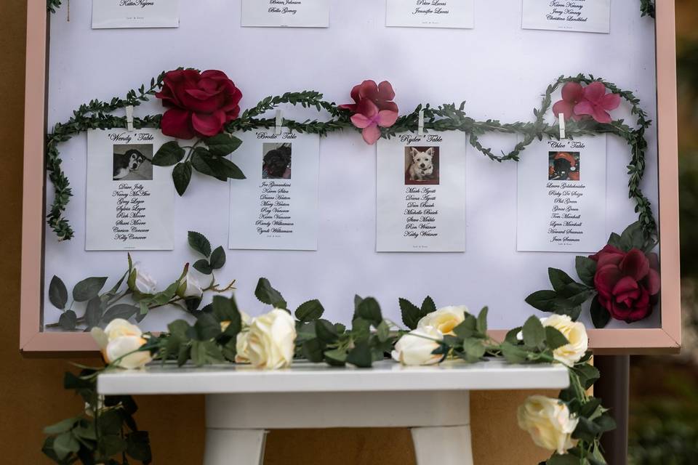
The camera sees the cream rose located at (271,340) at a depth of 1.34 metres.
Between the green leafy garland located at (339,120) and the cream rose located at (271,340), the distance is 0.39 metres.
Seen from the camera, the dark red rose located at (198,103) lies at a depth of 1.55 metres.
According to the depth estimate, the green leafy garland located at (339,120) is 1.58 metres from the camera.
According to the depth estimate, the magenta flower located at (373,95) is 1.57 metres from the camera.
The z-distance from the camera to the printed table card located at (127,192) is 1.57 metres.
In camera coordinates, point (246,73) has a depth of 1.59 metres.
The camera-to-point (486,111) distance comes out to 1.59 metres.
